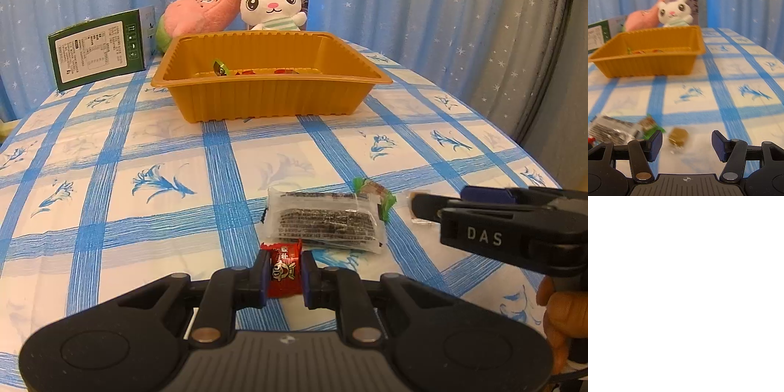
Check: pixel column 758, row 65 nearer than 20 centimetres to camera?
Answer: No
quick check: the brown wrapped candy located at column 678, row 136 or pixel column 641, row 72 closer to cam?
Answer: brown wrapped candy located at column 678, row 136
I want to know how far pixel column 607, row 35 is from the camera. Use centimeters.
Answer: 50.4
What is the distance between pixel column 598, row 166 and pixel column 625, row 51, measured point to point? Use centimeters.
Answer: 46.8
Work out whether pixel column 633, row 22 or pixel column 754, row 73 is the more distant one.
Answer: pixel column 633, row 22
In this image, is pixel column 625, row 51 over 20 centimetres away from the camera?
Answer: Yes
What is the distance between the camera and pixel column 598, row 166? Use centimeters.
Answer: 5.6
